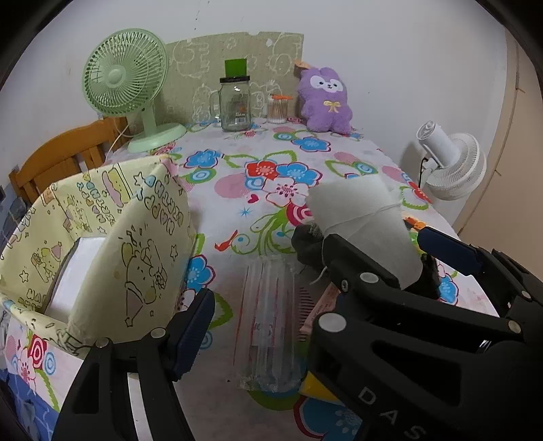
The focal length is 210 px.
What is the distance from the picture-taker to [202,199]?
0.26 m

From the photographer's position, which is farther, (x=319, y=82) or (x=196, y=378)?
(x=319, y=82)

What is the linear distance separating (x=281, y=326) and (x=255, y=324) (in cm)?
2.0

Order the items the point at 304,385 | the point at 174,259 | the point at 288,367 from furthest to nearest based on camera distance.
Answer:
the point at 174,259
the point at 288,367
the point at 304,385

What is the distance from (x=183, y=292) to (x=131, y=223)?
0.308 feet

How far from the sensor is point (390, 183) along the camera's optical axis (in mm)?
308

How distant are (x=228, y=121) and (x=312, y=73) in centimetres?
27.1

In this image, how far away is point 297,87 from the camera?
457 mm

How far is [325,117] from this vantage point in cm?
44.0

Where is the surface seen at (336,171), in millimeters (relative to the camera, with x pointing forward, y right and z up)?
(320, 104, 108)

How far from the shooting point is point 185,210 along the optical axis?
0.18 metres

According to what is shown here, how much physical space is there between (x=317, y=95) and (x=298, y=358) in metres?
0.54

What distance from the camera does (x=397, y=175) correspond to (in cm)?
33.4

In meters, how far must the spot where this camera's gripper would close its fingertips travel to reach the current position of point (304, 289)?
0.05

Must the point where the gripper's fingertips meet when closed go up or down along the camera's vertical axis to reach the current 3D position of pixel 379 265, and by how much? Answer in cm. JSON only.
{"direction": "up", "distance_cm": 2.3}

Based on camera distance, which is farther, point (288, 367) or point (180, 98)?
point (180, 98)

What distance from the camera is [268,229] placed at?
22.5cm

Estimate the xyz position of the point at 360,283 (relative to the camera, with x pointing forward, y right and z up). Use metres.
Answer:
(0.071, 0.032, -0.017)

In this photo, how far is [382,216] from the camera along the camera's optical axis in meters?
0.13

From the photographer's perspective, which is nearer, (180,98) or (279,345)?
(279,345)

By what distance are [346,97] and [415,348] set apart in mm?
598

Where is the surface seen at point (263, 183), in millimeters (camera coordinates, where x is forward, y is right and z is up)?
(290, -15, 77)

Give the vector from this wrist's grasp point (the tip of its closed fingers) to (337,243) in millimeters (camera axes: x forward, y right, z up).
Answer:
(-28, 33, 32)

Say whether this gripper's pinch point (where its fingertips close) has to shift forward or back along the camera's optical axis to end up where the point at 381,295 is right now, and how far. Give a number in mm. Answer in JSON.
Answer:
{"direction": "back", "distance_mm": 67}

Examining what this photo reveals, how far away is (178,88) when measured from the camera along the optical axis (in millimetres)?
454

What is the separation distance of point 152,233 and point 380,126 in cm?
76.7

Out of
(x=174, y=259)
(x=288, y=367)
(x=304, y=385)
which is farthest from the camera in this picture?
(x=174, y=259)
